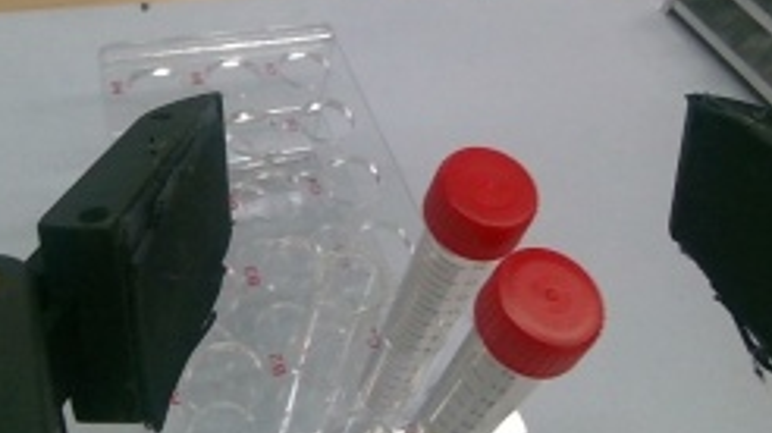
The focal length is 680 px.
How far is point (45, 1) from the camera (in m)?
0.36
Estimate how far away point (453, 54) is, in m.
0.36
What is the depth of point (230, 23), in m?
0.34
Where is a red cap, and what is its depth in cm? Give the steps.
Position in the image: (538, 302)
Edge pixels: (495, 269), (582, 356)
Span in the image = √((582 − 495)² + (356 − 269)²) = 123 px
Actual span ≈ 2.0 cm
Depth = focal length × actual span / span in the image = 680 × 2.0 / 123 = 11.1 cm
